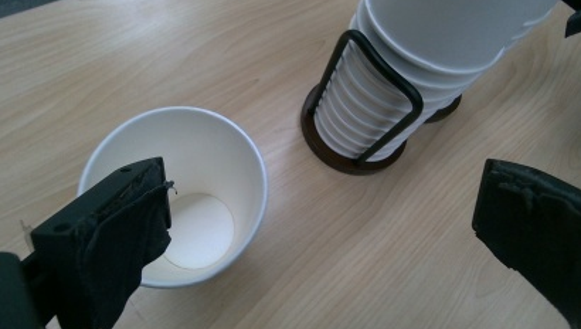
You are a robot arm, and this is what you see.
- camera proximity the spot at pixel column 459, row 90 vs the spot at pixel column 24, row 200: the spot at pixel column 459, row 90
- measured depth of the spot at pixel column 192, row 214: 24.6 centimetres
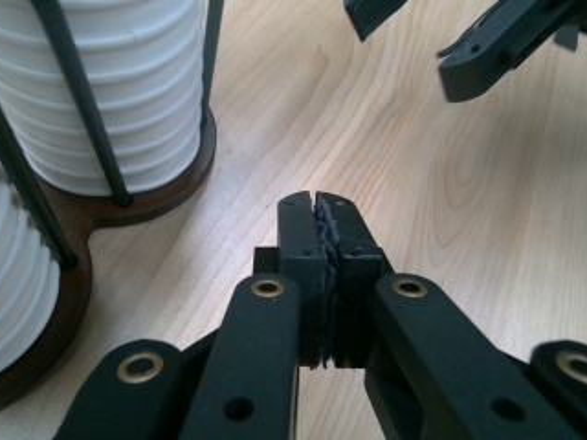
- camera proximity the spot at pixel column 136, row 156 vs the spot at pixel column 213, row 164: the spot at pixel column 136, row 156
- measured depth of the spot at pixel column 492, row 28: 13.3 centimetres
